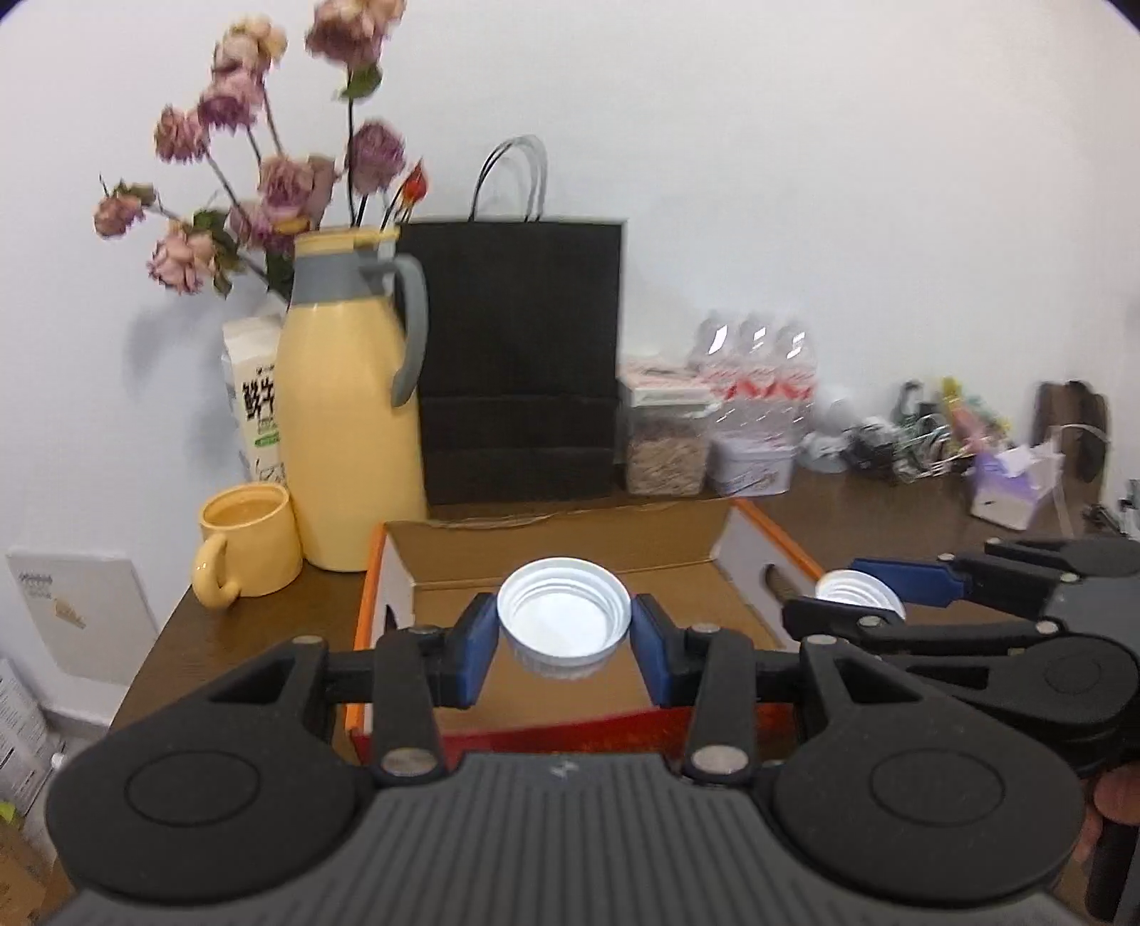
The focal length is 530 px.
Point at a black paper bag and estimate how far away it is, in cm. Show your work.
Position in the image: (521, 364)
Opposite edges: (510, 220), (525, 502)
Apparent size = sqrt((525 - 510)^2 + (502 - 220)^2) = 282 px
Actual size: about 32.9 cm
Depth = focal length * actual size / apparent size = 530 * 32.9 / 282 = 61.8 cm
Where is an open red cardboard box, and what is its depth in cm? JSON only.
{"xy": [523, 699], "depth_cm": 35.1}
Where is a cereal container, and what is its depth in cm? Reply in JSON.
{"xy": [667, 442], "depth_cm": 63.1}
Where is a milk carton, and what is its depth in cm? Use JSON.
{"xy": [257, 399], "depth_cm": 48.6}
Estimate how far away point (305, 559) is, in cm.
49.1
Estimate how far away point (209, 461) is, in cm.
67.0
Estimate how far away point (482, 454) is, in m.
0.62
